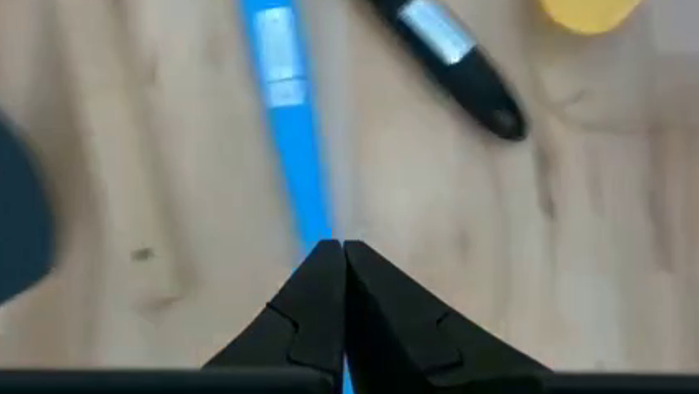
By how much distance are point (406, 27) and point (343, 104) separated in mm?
39

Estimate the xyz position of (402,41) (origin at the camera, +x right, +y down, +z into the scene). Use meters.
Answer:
(0.022, -0.065, 0.225)

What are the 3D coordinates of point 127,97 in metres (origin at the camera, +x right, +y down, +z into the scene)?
(-0.090, -0.040, 0.205)

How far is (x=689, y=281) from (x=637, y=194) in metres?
0.040

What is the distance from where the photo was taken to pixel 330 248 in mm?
98

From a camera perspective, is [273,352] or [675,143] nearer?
[273,352]

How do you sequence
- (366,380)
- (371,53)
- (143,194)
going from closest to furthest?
(366,380)
(143,194)
(371,53)

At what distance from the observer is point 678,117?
0.786ft

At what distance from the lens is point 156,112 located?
20.7cm

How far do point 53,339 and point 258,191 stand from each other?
9.5cm

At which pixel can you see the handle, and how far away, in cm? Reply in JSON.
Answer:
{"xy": [284, 104], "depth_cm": 20.0}

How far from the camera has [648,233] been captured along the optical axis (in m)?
0.232

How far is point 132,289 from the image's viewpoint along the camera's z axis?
19.7 cm

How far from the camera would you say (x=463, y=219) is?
221 mm

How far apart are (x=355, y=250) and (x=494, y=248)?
13.5 cm

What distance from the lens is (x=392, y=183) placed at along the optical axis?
8.59 inches

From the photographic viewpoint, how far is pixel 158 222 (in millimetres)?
202

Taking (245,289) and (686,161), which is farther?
(686,161)
